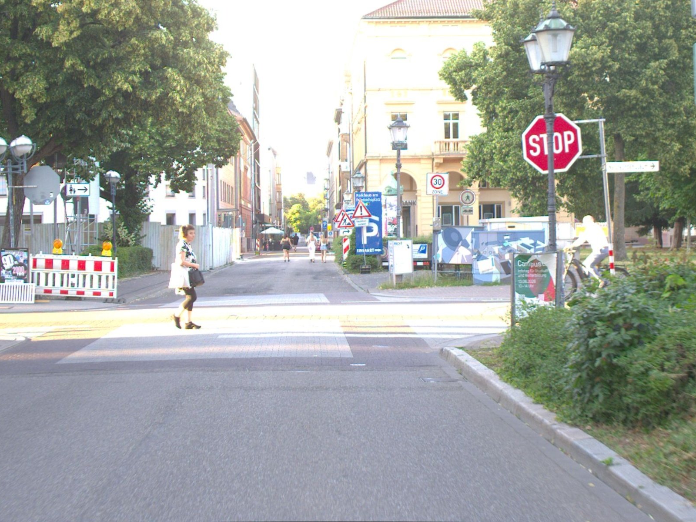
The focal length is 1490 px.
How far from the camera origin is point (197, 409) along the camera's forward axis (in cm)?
1347

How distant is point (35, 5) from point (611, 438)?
29402 millimetres

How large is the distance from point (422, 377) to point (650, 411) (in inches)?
258

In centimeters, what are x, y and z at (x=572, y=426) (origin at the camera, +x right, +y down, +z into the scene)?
(170, 125, 1134)

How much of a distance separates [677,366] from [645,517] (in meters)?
2.44

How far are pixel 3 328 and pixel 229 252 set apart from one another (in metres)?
47.5

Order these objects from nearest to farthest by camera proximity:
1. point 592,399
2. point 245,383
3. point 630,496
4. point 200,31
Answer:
point 630,496 < point 592,399 < point 245,383 < point 200,31

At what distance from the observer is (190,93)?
36344 mm

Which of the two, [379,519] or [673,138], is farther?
[673,138]

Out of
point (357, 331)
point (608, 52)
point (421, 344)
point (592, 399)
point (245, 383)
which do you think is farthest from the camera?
point (608, 52)

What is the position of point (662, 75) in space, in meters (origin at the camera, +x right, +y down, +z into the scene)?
(10.12, -5.92, 48.07)

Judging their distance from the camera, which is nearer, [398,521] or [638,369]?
[398,521]

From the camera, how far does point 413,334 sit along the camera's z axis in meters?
23.0

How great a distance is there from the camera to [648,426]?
10.6 m

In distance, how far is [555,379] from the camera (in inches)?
506

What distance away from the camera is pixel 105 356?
19.8 metres

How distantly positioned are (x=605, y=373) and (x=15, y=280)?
25129 millimetres

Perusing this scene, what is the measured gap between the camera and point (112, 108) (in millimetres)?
37430

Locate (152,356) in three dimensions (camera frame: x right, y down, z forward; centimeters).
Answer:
(-259, 126, 1979)

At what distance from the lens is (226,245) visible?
2819 inches

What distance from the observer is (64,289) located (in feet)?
118

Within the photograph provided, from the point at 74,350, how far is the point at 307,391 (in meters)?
6.51

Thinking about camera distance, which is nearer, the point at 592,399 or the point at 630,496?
the point at 630,496
